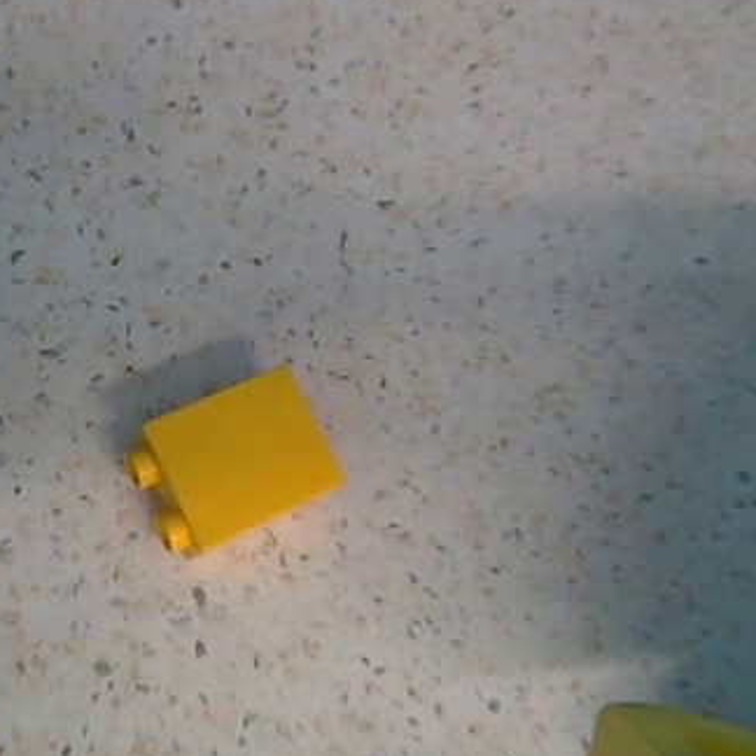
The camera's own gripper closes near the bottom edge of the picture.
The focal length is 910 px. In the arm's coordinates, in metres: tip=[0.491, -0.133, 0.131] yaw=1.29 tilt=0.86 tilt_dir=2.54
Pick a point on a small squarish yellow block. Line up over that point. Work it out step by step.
Small squarish yellow block: at (234, 460)
Spot straight below the gripper: (106, 734)
Offset right in the picture: about 0.023 m
Offset up in the picture: about 0.059 m
Picture right, in the arm's axes = (cos(yaw), sin(yaw)) = (cos(1.29), sin(1.29)) = (0.277, 0.961)
Picture up, in the arm's axes = (-sin(yaw), cos(yaw)) = (-0.961, 0.277)
Move = offset right * picture right + offset up * picture up = 0.023 * (0.277, 0.961) + 0.059 * (-0.961, 0.277) = (-0.050, 0.038) m
New position = tip + move = (0.491, -0.133) + (-0.050, 0.038) = (0.441, -0.095) m
Distance to move = sqrt((-0.050)^2 + 0.038^2) = 0.063 m
Lined up to begin with (within 0.02 m)? 0.063 >= 0.02, so no
